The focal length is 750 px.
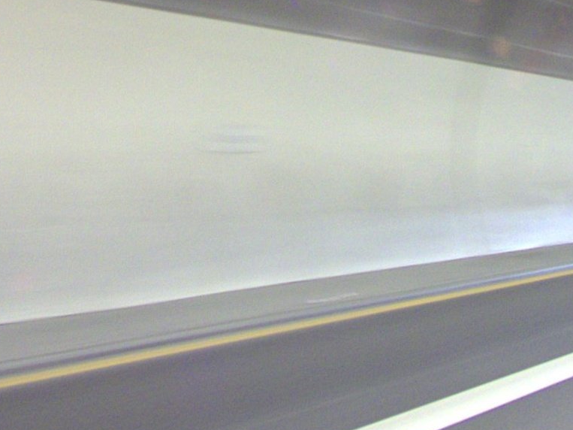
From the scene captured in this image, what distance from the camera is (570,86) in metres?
14.4

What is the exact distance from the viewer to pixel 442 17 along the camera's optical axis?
10925mm

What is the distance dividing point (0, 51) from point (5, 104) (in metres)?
0.48

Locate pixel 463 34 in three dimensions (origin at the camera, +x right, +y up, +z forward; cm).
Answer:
(266, 265, 1142)

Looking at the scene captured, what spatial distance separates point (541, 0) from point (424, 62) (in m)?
2.74

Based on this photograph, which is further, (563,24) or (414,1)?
(563,24)

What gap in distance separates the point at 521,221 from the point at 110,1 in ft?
28.8

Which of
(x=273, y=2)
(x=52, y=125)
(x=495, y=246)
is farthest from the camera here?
(x=495, y=246)

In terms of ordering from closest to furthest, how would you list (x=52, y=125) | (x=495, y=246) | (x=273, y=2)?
(x=52, y=125), (x=273, y=2), (x=495, y=246)

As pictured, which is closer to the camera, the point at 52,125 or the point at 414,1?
the point at 52,125

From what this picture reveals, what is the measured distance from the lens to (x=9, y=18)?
656 cm

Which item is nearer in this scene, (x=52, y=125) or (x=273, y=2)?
(x=52, y=125)

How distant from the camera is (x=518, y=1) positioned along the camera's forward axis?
11947mm

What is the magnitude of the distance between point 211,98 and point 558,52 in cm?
776

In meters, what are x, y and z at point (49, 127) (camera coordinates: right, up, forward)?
(-2.32, 0.82, 7.05)

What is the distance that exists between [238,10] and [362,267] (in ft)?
12.4

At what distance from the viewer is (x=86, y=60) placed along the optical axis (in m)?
7.23

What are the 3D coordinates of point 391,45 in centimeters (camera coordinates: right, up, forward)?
(145, 227, 1042)

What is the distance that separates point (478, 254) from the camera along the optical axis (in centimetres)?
1212

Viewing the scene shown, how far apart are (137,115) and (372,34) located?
3786mm

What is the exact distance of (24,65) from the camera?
6.78 meters

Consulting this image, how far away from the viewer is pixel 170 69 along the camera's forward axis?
797cm

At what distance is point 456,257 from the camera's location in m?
11.7
